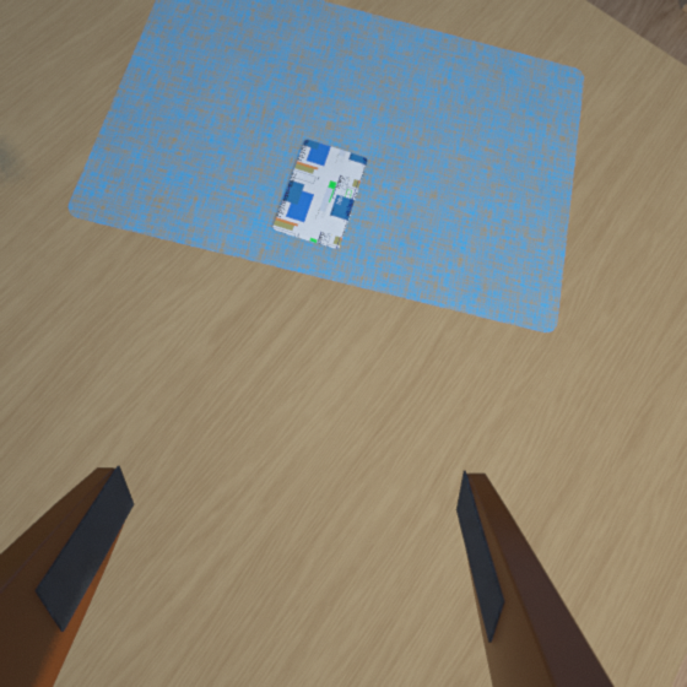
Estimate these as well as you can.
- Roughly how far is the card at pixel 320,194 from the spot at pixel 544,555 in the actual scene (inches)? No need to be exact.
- approx. 12 inches
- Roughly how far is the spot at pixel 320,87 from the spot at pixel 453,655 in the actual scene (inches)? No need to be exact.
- approx. 17 inches
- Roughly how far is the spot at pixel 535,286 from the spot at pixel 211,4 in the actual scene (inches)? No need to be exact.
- approx. 15 inches
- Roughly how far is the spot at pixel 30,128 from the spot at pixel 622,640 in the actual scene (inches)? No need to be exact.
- approx. 22 inches
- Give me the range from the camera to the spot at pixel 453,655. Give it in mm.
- approx. 270 millimeters
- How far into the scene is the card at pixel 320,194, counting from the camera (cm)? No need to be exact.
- approx. 33 centimeters
